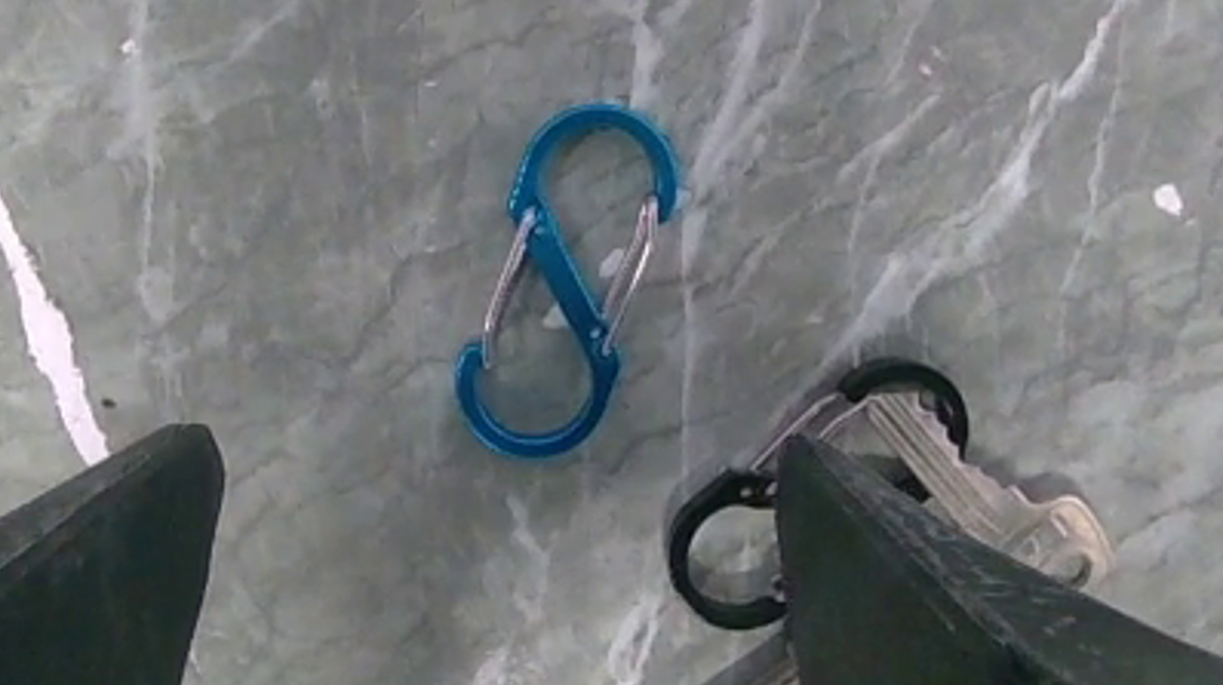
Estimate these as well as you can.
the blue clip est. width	0.018 m
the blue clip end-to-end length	0.052 m
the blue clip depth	0.172 m
